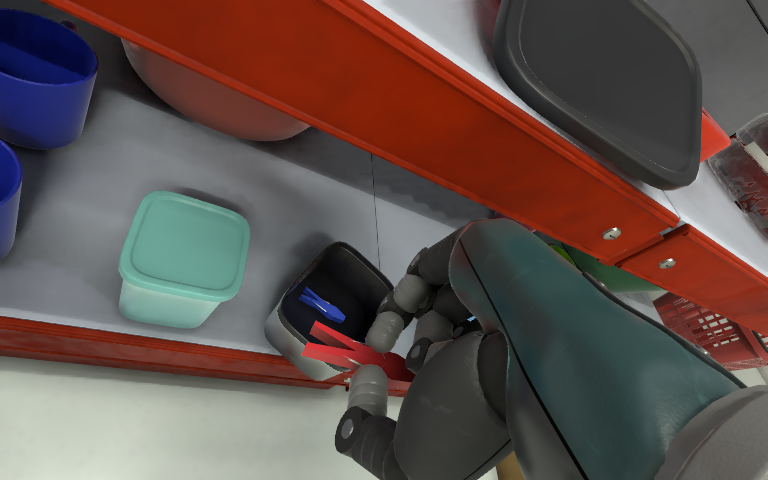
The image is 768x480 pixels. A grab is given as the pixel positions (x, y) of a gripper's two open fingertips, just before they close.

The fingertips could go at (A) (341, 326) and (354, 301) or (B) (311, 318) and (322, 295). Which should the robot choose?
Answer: B

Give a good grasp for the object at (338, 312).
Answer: [[314, 321], [325, 297]]

